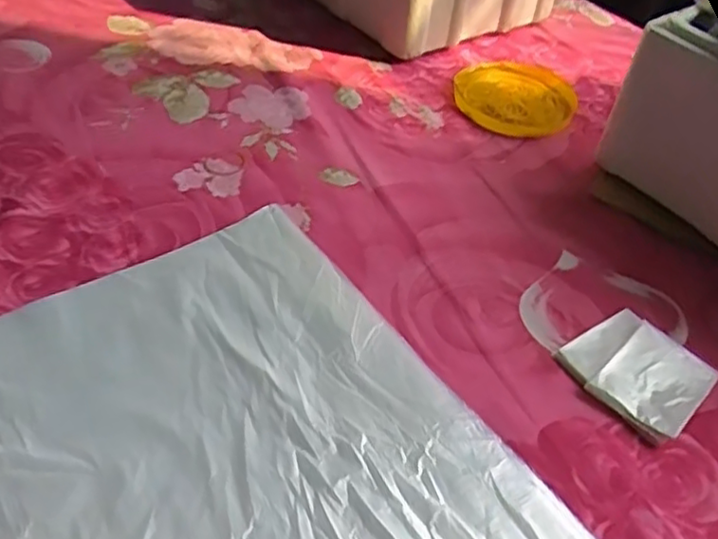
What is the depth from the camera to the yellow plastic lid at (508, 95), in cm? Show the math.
Edge pixels: (454, 99), (578, 99)
Actual span parallel to the image plane ≈ 14.1 cm
Apparent span = 578 − 454 = 124 px
Focal length ≈ 670 px
Depth = focal length × actual span ÷ apparent span = 670 × 14.1 ÷ 124 = 76.2 cm
